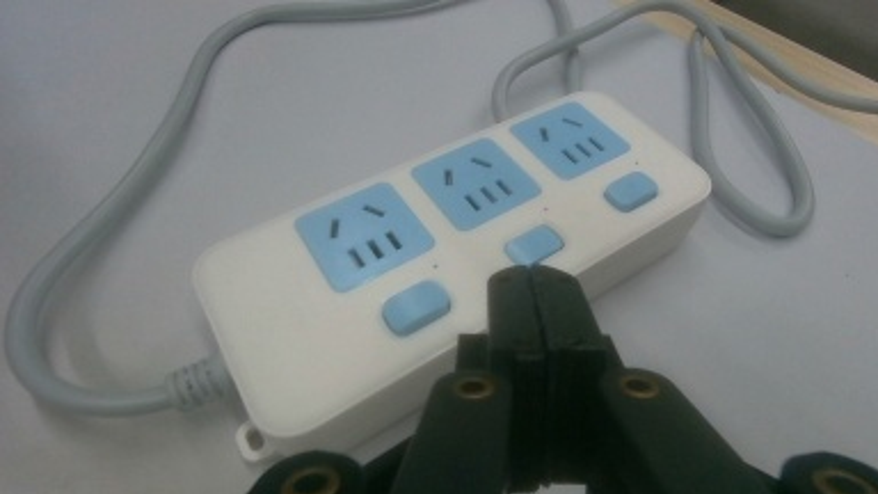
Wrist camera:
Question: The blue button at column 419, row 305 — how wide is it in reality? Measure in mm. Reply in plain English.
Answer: In reality, the blue button at column 419, row 305 is 12 millimeters wide.

